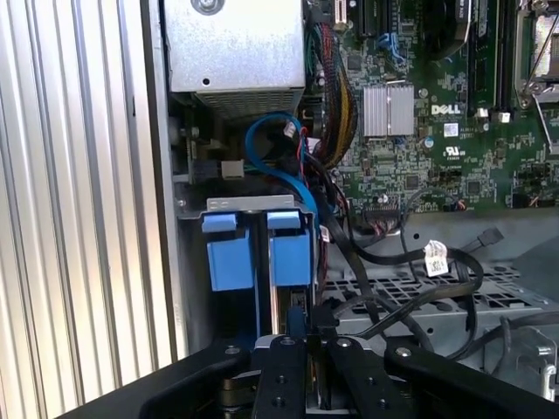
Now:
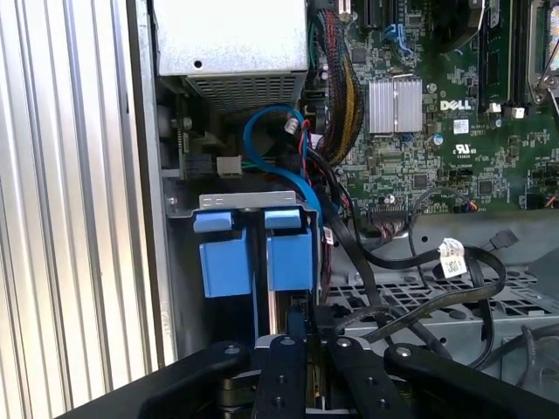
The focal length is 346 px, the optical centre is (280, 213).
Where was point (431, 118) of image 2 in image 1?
[423, 122]
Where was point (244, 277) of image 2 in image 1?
[248, 272]
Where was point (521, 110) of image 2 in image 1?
[507, 115]
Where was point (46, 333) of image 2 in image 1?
[58, 325]
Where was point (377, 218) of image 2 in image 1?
[371, 217]
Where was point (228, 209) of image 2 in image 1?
[232, 211]
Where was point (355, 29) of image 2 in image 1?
[351, 37]
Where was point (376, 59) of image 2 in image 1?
[371, 66]
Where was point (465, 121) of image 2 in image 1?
[455, 125]
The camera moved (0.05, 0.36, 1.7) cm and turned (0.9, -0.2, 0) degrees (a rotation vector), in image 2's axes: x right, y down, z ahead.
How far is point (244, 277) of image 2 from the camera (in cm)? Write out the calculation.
In image 1: (248, 272)
Lens distortion: small
Without the rotation = (248, 272) rotated by (-0.9, 0.2, 0) degrees = (249, 278)
Shift in x = 249 - 244 = 5 px, too small to triangulate
Estimated depth ~ 16.2 cm
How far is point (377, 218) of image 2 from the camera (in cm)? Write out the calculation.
In image 1: (371, 217)
Lens distortion: small
Without the rotation = (371, 217) rotated by (-0.9, 0.2, 0) degrees = (372, 222)
Shift in x = 372 - 377 = -5 px, too small to triangulate
Estimated depth ~ 29.3 cm
